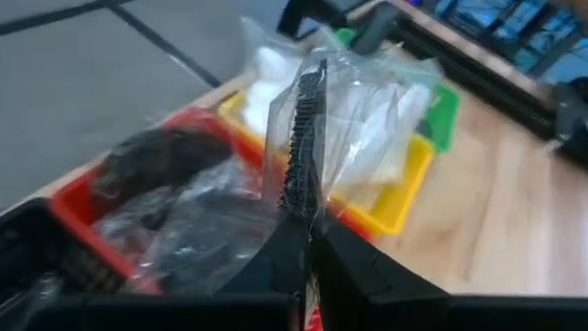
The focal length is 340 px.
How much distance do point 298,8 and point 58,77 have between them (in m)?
1.326

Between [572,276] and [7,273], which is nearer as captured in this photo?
[7,273]

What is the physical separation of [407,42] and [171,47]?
1.435 meters

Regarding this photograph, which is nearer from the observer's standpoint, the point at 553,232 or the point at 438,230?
the point at 438,230

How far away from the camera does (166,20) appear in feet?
5.830

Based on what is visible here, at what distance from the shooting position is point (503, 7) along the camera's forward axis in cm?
263.9

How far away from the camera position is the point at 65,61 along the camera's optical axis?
1399mm

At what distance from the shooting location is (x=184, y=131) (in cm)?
20.3

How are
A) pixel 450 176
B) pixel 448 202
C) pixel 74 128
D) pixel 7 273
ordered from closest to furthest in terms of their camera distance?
pixel 7 273, pixel 448 202, pixel 450 176, pixel 74 128

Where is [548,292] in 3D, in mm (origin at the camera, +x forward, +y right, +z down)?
(318, 234, 117)

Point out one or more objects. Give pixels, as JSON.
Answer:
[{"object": "clear sachet", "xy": [305, 130]}]

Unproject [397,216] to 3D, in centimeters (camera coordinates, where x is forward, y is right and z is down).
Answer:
(23.8, 7.1, 3.6)

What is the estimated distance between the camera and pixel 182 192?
0.202 m

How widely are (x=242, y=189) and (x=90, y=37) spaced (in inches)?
67.43

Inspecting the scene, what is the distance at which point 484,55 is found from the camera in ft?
2.031

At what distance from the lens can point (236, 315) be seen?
0.034 metres

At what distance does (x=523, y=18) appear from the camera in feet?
8.333

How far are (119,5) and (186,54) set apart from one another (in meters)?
0.467
